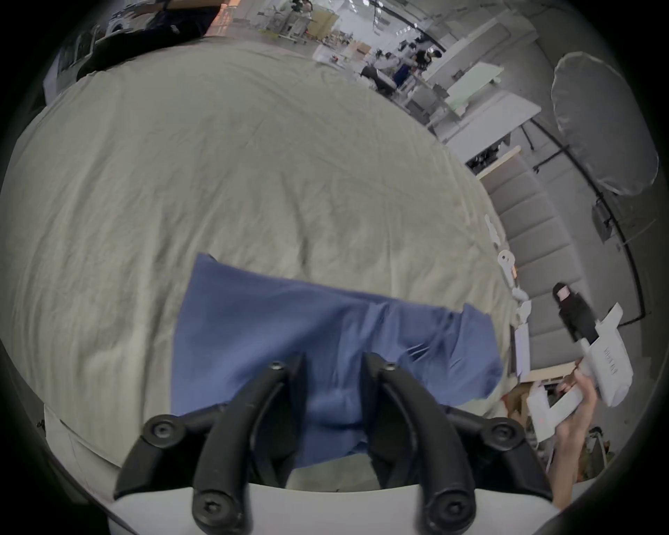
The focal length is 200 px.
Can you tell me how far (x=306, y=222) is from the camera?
191 millimetres

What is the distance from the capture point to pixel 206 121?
0.17 m

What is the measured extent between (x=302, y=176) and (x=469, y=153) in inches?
120.83

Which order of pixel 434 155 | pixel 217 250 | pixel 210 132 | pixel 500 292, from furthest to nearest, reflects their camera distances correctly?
pixel 434 155
pixel 500 292
pixel 210 132
pixel 217 250

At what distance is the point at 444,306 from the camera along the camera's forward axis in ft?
0.87

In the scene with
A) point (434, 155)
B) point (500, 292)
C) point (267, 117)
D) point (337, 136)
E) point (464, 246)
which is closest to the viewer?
point (267, 117)

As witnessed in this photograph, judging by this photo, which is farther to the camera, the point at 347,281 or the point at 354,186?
the point at 354,186

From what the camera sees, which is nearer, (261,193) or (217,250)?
(217,250)

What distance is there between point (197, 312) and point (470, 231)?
596 millimetres

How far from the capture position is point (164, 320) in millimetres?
101

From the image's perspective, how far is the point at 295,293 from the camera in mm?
159

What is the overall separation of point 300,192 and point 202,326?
0.16 meters

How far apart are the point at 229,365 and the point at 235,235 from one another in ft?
0.33

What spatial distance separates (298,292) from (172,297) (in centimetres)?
9.9

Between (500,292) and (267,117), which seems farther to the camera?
(500,292)

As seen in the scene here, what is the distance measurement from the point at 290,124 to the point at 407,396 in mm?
329

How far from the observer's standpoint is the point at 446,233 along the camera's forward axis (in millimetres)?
357

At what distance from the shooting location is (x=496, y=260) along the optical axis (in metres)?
0.54

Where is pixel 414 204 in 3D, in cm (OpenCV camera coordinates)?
(14.2, -11.3, 32.4)

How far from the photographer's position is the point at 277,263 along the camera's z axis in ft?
0.53

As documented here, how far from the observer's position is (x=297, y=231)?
0.592 ft

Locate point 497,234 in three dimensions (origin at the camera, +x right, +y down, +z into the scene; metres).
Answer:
(0.702, -0.149, 0.664)

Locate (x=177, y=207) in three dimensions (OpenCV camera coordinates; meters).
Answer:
(-0.133, -0.052, 0.128)
